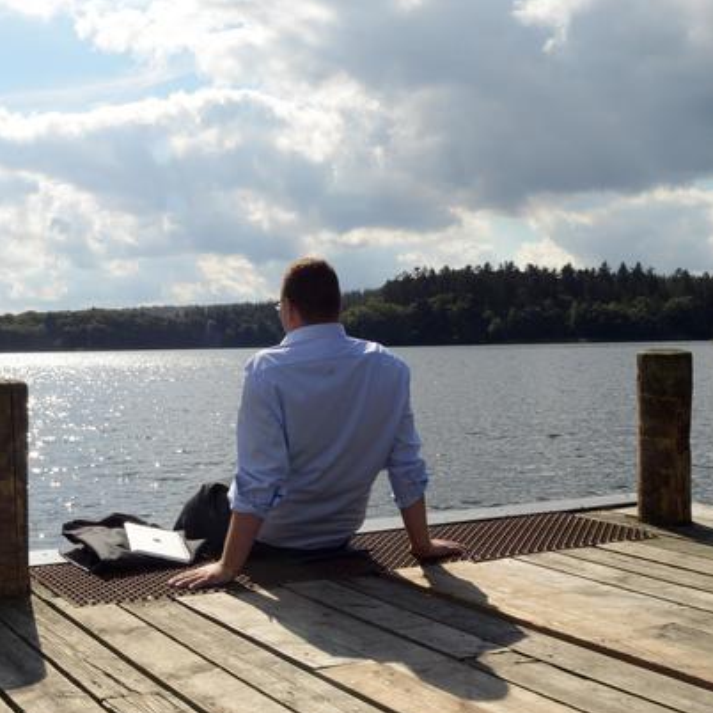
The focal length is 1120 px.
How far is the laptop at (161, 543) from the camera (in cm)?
587.9
